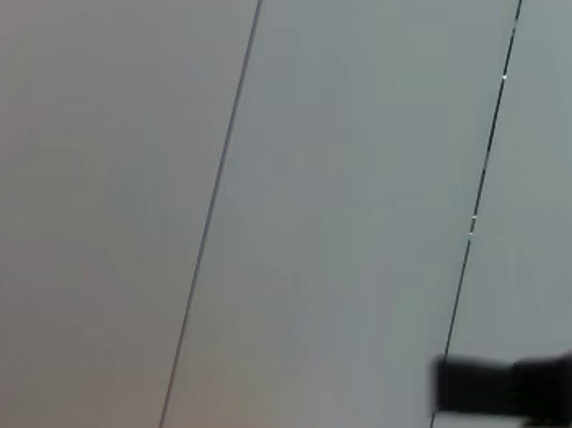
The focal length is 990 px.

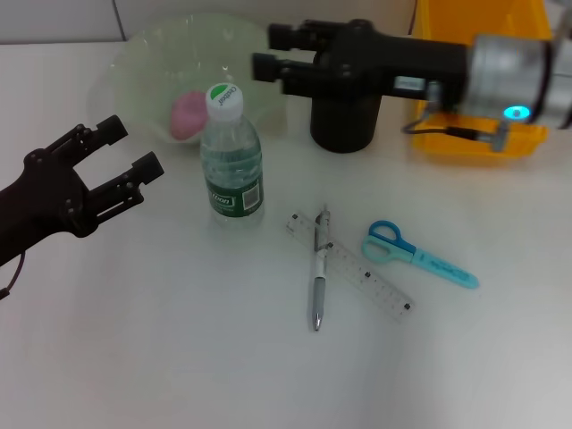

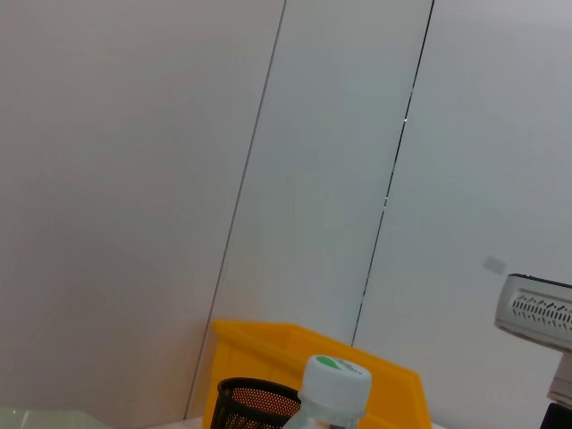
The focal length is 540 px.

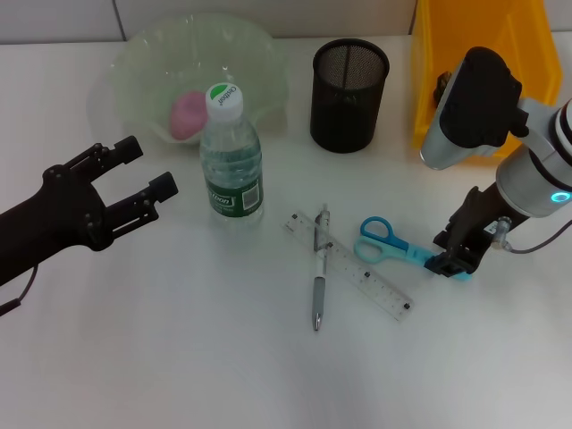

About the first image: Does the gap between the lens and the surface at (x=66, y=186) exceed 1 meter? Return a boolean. false
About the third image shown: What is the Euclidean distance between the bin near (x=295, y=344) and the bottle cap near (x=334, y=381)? 0.450 meters
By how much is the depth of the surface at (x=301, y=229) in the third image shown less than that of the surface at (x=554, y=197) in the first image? 0.185 meters
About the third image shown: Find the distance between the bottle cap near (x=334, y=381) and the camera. 0.245 meters
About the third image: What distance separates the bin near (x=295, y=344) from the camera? 0.687 meters
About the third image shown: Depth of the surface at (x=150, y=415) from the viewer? 0.583 meters
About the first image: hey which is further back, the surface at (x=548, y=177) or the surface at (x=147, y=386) the surface at (x=548, y=177)
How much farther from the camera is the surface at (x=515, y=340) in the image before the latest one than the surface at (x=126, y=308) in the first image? 0.251 meters
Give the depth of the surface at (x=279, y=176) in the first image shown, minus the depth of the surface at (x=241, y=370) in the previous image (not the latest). 0.138 meters
